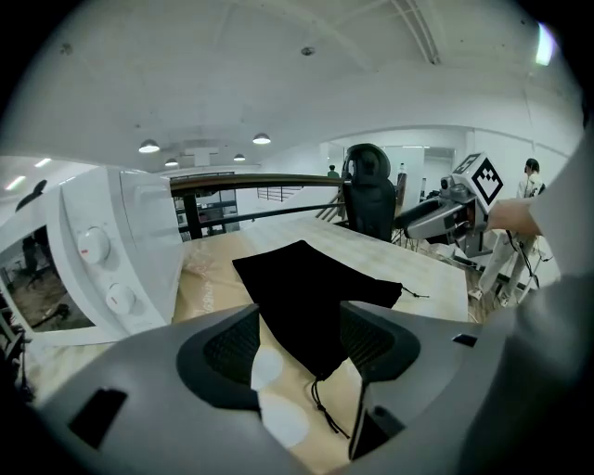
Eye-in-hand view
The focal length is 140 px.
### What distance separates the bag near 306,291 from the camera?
Depth: 26.7 cm.

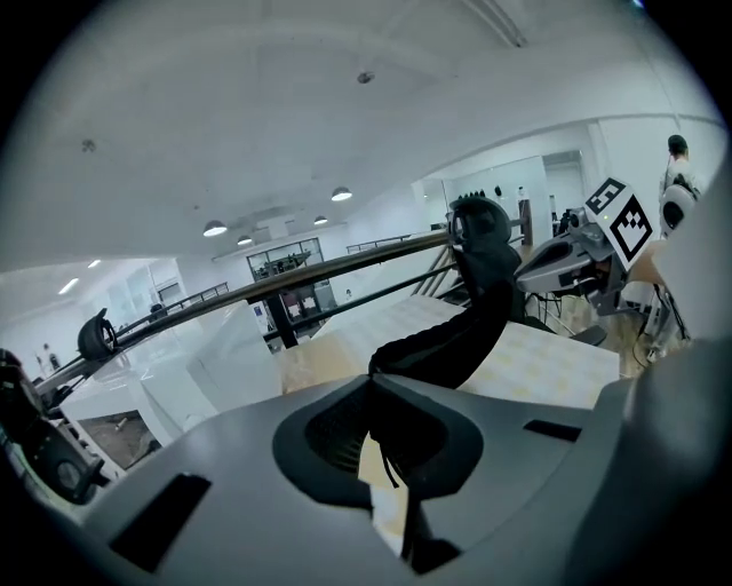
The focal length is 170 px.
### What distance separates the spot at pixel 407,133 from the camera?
Depth: 254.1 cm.

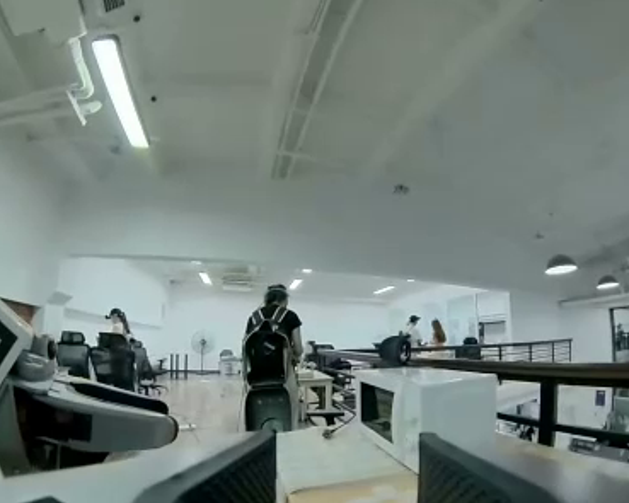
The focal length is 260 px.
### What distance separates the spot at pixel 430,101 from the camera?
Depth: 238.8 cm.

